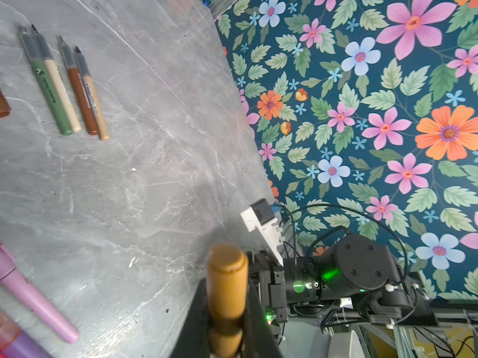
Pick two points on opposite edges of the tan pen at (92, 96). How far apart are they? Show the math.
Real size: about 12.4 cm
Edge pixels: (77, 46), (105, 140)
Apparent size = sqrt((105 - 77)^2 + (140 - 46)^2) = 98 px
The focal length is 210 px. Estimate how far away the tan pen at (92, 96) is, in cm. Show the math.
Distance from the camera = focal length * real size / apparent size = 210 * 12.4 / 98 = 26.6 cm
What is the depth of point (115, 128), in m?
0.30
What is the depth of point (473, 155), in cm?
48.6
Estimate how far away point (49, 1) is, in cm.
27.6
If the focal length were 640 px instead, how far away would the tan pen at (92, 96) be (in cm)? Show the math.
Distance from the camera = focal length * real size / apparent size = 640 * 12.4 / 98 = 81.0 cm
